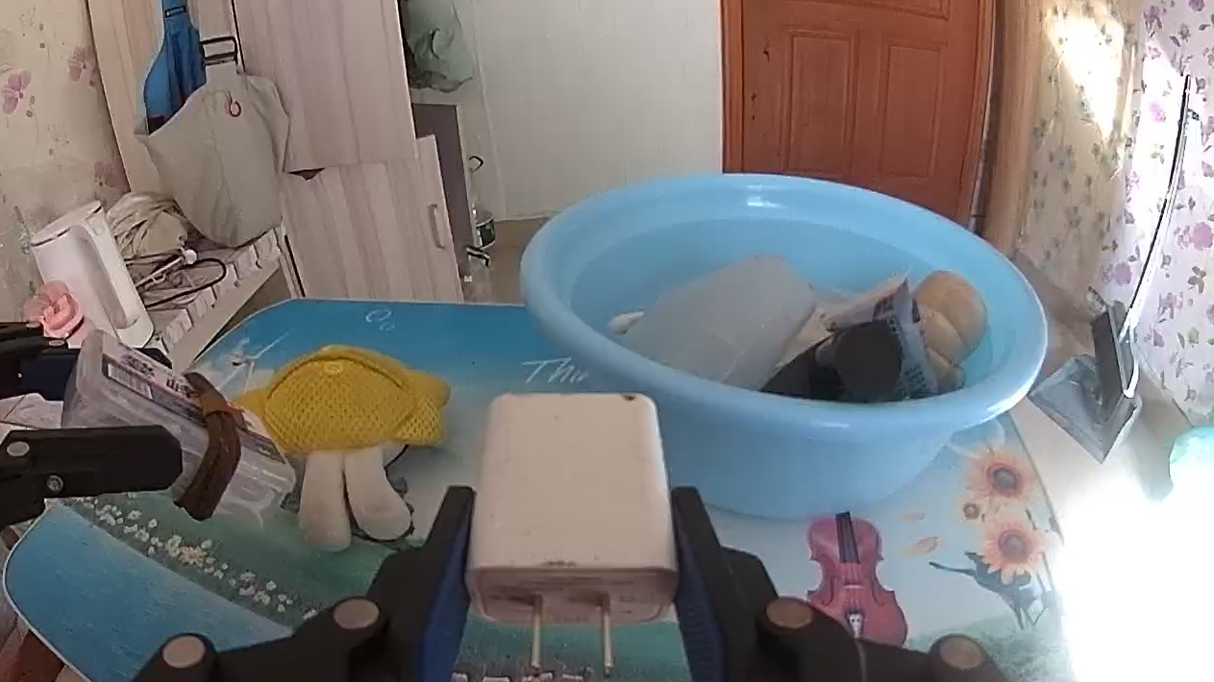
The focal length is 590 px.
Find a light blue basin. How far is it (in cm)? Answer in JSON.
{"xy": [769, 455], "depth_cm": 20.3}
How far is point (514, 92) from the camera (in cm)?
156.9
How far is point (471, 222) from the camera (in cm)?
155.3
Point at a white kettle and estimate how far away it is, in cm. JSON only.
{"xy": [75, 252], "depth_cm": 55.0}
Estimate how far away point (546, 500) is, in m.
0.104
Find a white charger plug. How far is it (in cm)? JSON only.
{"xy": [571, 538], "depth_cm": 9.8}
